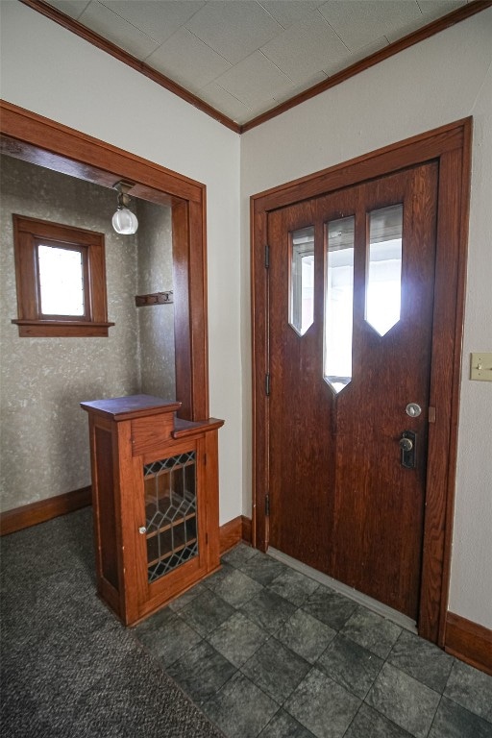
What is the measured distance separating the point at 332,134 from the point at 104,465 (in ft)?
6.76

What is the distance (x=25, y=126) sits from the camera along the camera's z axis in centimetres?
134

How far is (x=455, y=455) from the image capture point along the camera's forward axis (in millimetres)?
1471

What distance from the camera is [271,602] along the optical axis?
1792 millimetres

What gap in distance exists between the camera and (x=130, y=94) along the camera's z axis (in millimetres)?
1646

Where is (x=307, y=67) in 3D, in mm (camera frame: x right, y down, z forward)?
(301, -1485, 1663)

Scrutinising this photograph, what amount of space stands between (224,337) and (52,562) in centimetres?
179

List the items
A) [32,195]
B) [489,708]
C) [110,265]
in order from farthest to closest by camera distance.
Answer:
[110,265]
[32,195]
[489,708]

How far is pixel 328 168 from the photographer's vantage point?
1764 millimetres

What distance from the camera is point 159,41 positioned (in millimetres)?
1523

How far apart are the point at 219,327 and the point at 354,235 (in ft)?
3.05

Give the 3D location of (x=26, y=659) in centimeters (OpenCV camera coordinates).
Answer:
(-95, 126, 146)

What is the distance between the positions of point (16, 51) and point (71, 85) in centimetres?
20

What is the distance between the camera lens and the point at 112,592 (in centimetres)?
172

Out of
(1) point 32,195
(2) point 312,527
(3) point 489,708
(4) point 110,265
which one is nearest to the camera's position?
(3) point 489,708

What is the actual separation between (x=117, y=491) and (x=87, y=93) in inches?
71.3

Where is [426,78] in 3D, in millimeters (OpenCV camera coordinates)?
(779, -1256, 1458)

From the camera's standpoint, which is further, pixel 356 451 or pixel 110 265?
pixel 110 265

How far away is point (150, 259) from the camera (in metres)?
3.07

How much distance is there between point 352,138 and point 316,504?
1.96m

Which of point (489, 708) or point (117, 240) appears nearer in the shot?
point (489, 708)

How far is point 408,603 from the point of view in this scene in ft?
5.40
